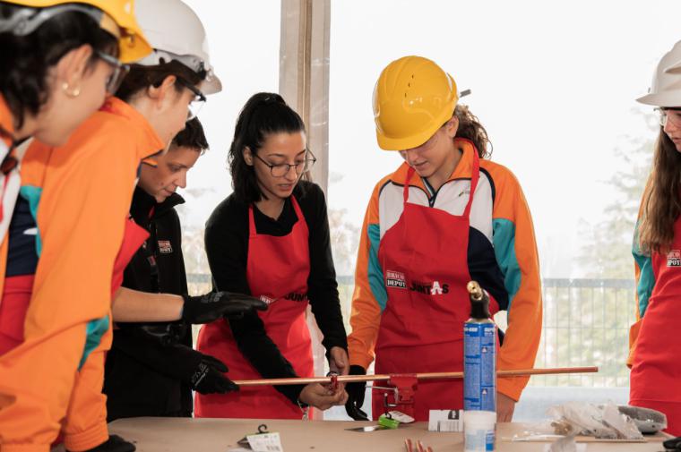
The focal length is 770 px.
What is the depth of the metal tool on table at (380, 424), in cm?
178.3
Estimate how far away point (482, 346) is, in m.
1.527
